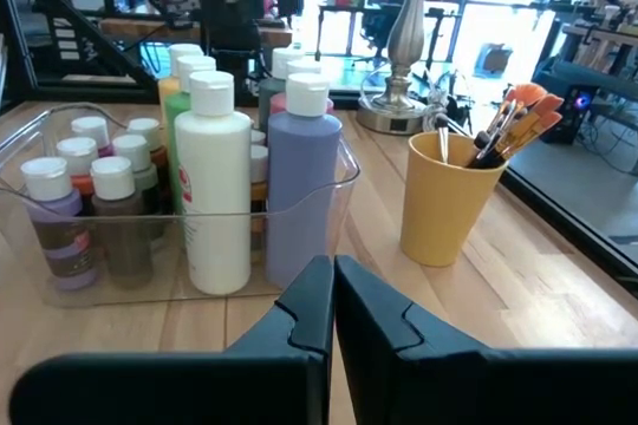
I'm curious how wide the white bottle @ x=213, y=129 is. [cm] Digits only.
4.4
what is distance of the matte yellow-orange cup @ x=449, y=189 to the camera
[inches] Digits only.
11.9
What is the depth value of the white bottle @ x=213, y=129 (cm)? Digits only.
22.9
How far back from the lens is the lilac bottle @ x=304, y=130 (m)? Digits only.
0.242
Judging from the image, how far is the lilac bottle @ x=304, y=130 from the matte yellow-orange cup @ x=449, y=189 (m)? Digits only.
0.134
